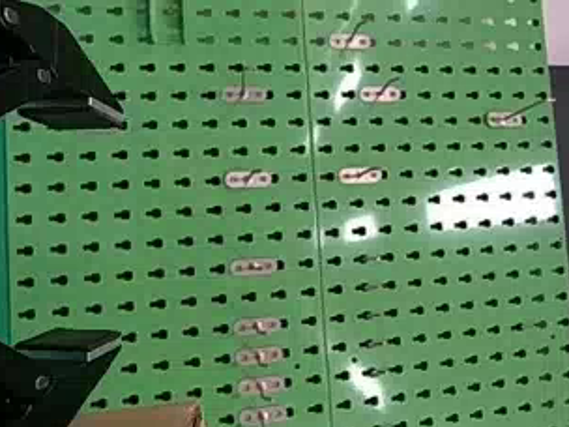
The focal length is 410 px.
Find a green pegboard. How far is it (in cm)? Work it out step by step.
Position in the image: (414, 296)
Endpoints: (10, 224), (562, 224)
Size in pixels = 562 - 10 = 552 px
True size ≈ 110.0 cm
Depth = focal length * true size / size in pixels = 410 * 110.0 / 552 = 81.7 cm
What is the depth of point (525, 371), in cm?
84.4
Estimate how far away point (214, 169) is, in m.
0.769
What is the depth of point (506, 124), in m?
0.871
